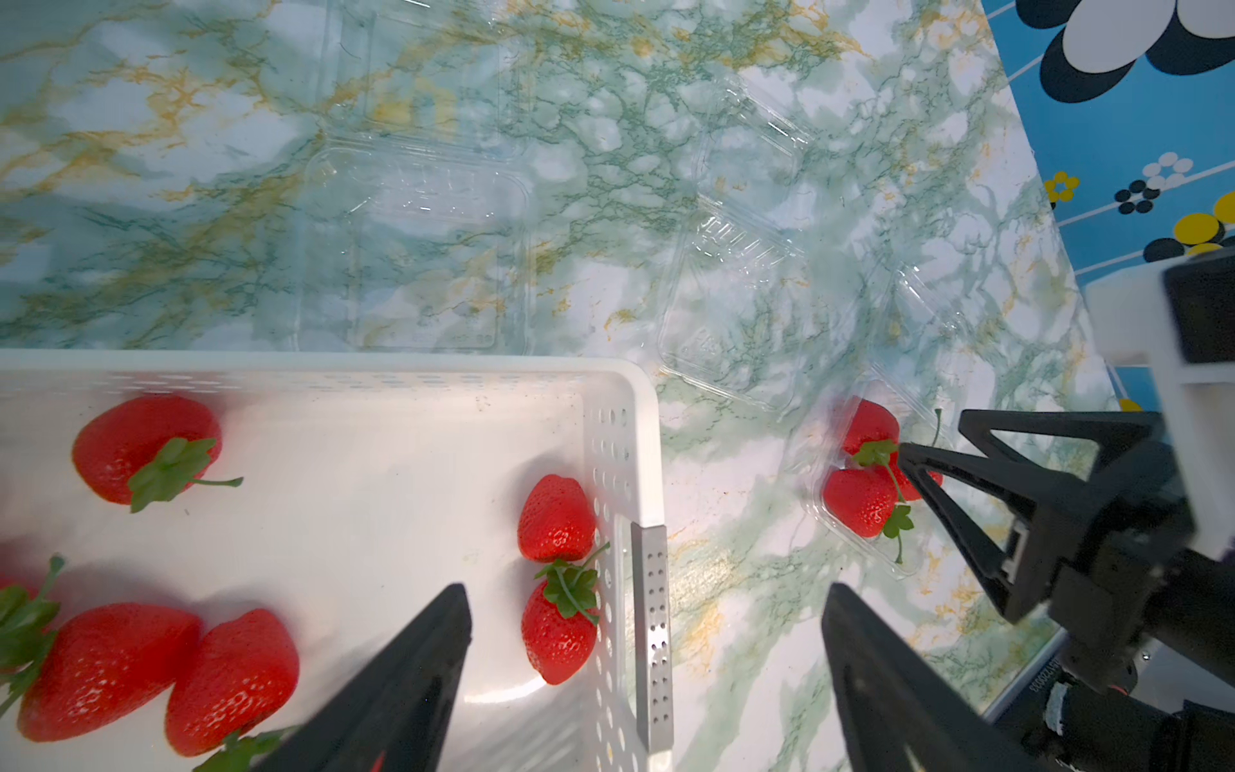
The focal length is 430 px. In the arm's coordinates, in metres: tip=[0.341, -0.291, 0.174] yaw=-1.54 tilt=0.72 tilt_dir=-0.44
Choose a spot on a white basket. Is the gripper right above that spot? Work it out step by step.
White basket: at (392, 454)
Going straight down, the gripper lands at: (541, 512)
Offset right in the picture ≈ -0.071 m
Offset up in the picture ≈ 0.027 m
Picture right, in the arm's axes = (cos(yaw), sin(yaw)) = (cos(-1.54), sin(-1.54)) = (0.031, -1.000)
Picture up, in the arm's axes = (-sin(yaw), cos(yaw)) = (1.000, 0.031)
Move = offset right · picture right + offset up · picture up = -0.071 · (0.031, -1.000) + 0.027 · (1.000, 0.031) = (0.025, 0.072) m
New position = tip + move = (0.341, -0.291) + (0.025, 0.072) = (0.366, -0.219) m
Length of the move = √(0.025² + 0.072²) = 0.076 m
Lined up (within 0.02 m)? 0.076 ≥ 0.02, so no
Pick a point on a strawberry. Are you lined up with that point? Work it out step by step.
Strawberry: at (238, 679)
Going straight down, the gripper lands at: (541, 512)
Offset right in the picture ≈ -0.117 m
Offset up in the picture ≈ -0.054 m
Picture right, in the arm's axes = (cos(yaw), sin(yaw)) = (cos(-1.54), sin(-1.54)) = (0.031, -1.000)
Picture up, in the arm's axes = (-sin(yaw), cos(yaw)) = (1.000, 0.031)
Move = offset right · picture right + offset up · picture up = -0.117 · (0.031, -1.000) + (-0.054) · (1.000, 0.031) = (-0.058, 0.115) m
New position = tip + move = (0.341, -0.291) + (-0.058, 0.115) = (0.283, -0.176) m
Length of the move = √((-0.058)² + 0.115²) = 0.129 m
Lined up (within 0.02 m)? 0.129 ≥ 0.02, so no
